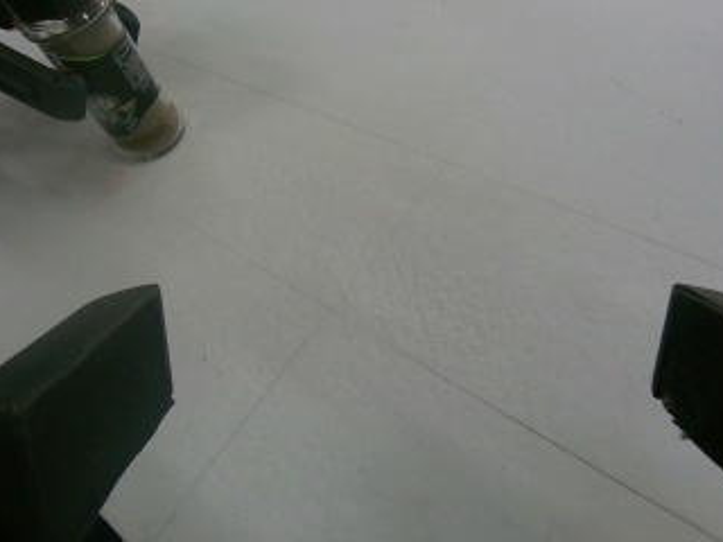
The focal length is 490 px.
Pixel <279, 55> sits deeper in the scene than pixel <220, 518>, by 5.3 inches.
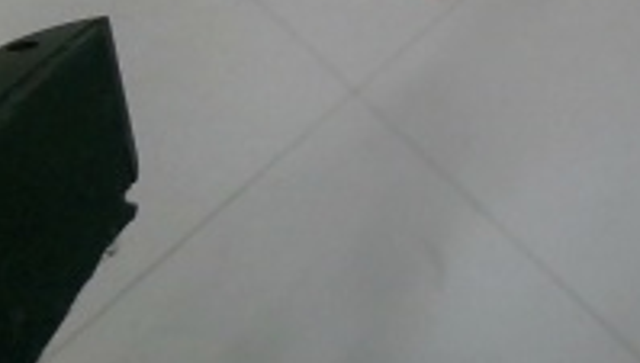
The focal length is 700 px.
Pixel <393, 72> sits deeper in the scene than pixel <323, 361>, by 1.0 inches.
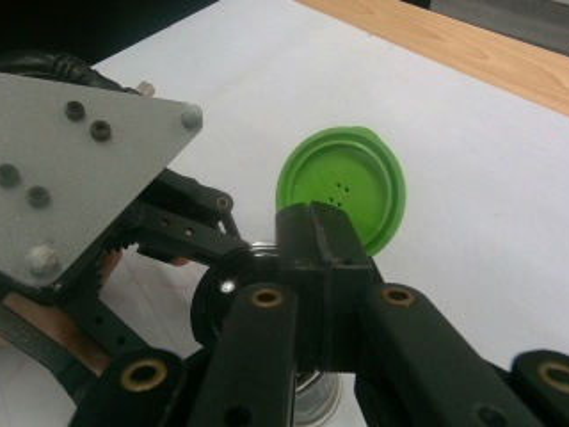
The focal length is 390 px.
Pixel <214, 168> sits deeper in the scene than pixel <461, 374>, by 9.4 inches.
